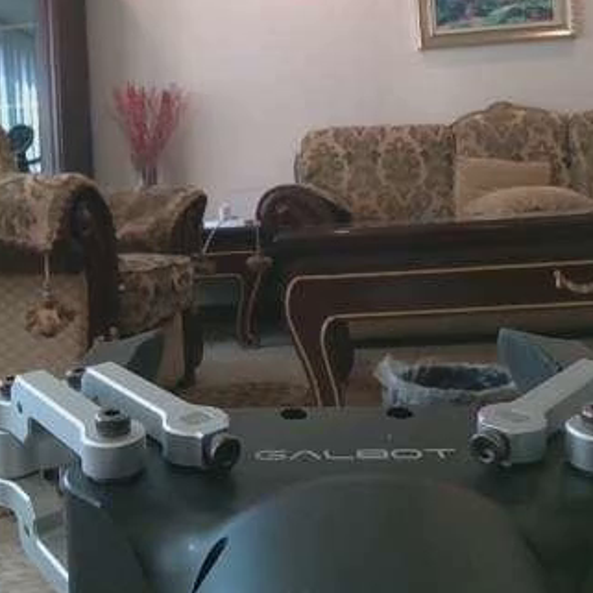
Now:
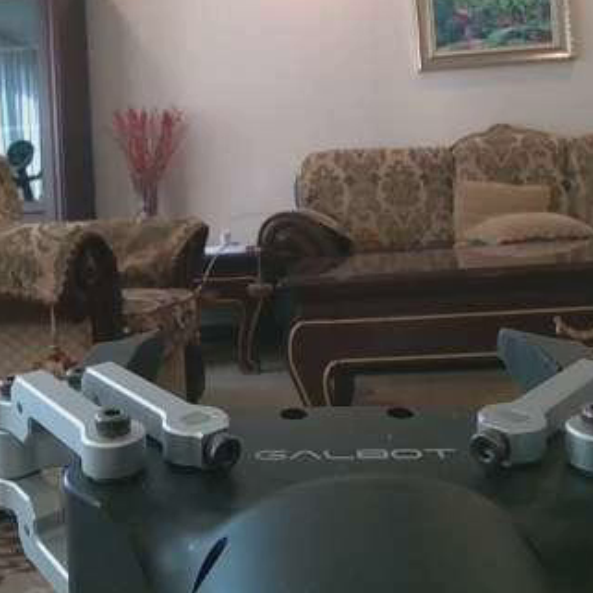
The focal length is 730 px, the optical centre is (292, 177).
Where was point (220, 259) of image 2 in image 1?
[219, 233]
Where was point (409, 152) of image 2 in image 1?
[409, 129]
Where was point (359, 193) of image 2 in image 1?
[359, 169]
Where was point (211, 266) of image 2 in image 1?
[210, 240]
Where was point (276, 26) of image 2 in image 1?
[275, 5]
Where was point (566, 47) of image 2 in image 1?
[567, 24]
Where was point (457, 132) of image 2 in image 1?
[458, 109]
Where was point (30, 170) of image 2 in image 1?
[30, 154]
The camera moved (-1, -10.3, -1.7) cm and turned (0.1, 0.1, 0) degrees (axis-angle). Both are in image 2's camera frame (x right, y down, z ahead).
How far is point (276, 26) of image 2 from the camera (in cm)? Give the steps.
In image 1: (275, 5)
Lens distortion: small
Corrected for the turn = (275, 5) rotated by (-0.1, -0.1, 0) degrees = (274, 6)
Shift in y = 6 - 26 = -20 px
Pixels from centre = 6 - 177 = -171 px
Depth = (focal length * move down - pixels from centre * move ahead) / shift = (730 * (-10.3) - (-171) * (-1.7)) / (-20) = (-7519 - 290.7) / (-20) = -7809.7 / (-20) = 390.5 cm
